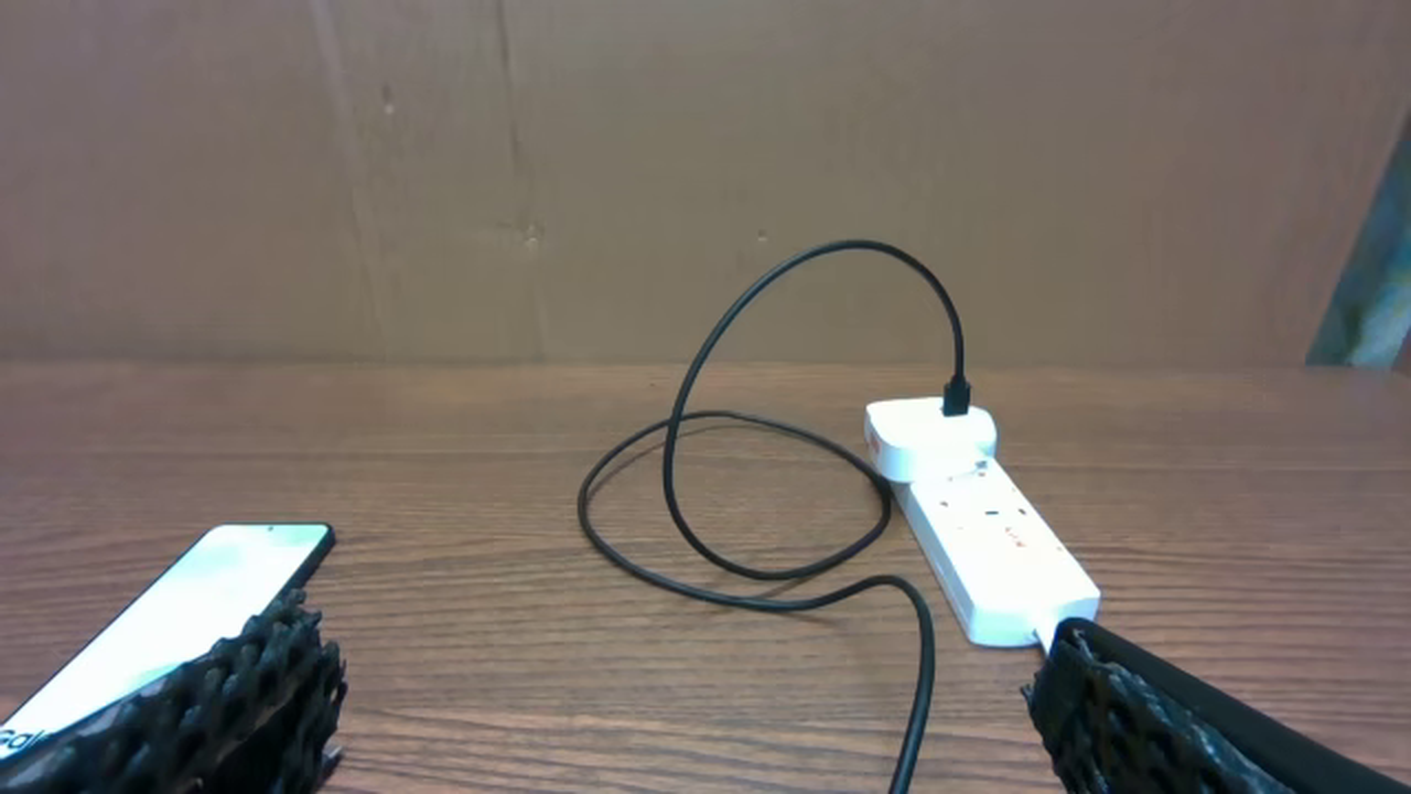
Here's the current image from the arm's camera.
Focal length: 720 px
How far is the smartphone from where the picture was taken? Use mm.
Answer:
375 mm.
